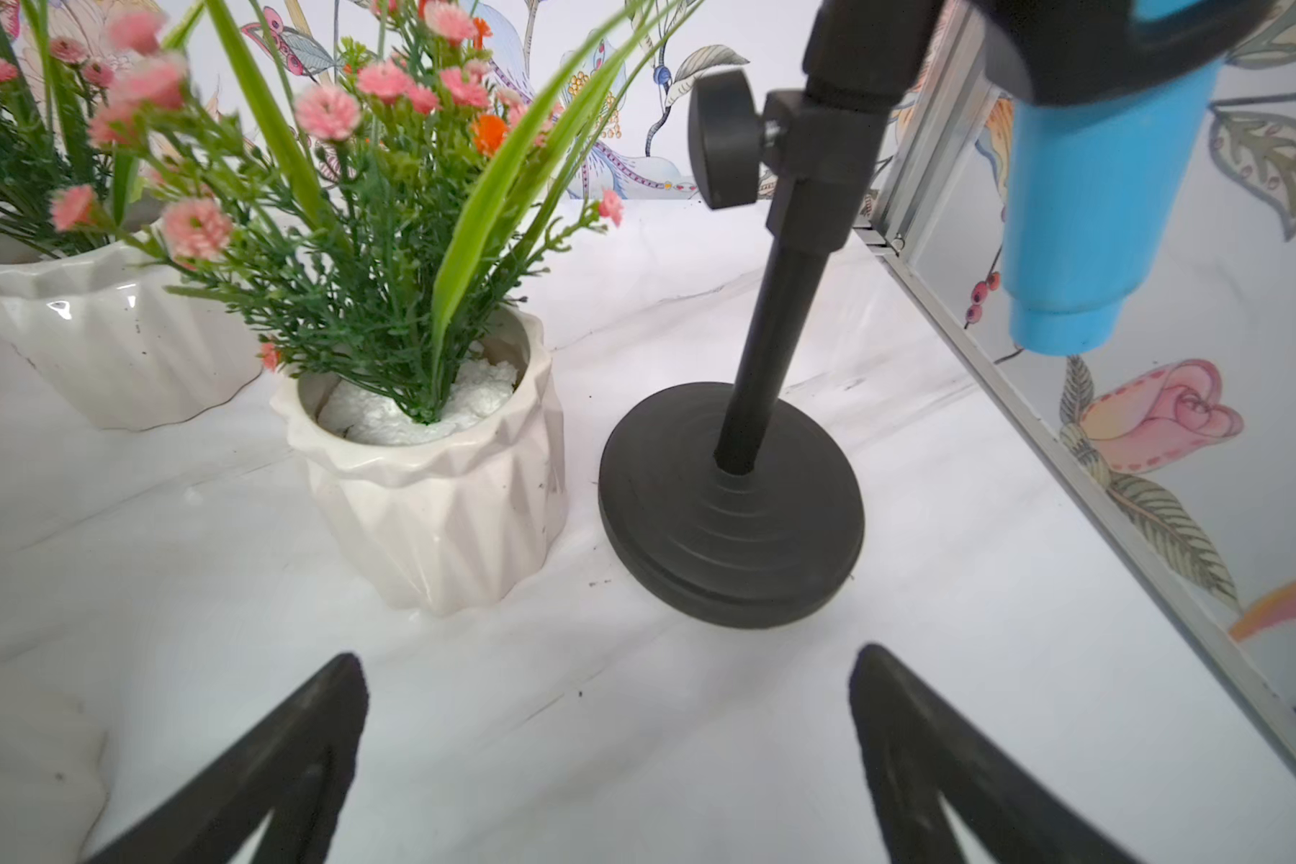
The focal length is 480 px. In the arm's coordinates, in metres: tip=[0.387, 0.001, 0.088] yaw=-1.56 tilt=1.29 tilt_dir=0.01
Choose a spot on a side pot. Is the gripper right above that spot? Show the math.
Side pot: pixel (148, 355)
Going straight down, the gripper lands at: (597, 790)
Error right in the image ≈ -0.203 m
Error up in the image ≈ 0.137 m
Image right, in the arm's axes = (cos(yaw), sin(yaw)) = (cos(-1.56), sin(-1.56)) = (0.011, -1.000)
Image up, in the arm's axes = (-sin(yaw), cos(yaw)) = (1.000, 0.011)
Move = error right × image right + error up × image up = -0.203 × (0.011, -1.000) + 0.137 × (1.000, 0.011) = (0.135, 0.205) m
Target = tip + move = (0.387, 0.001) + (0.135, 0.205) = (0.522, 0.206) m
Distance to move = √(0.135² + 0.205²) = 0.245 m
Lined up (within 0.02 m)? 0.245 ≥ 0.02, so no
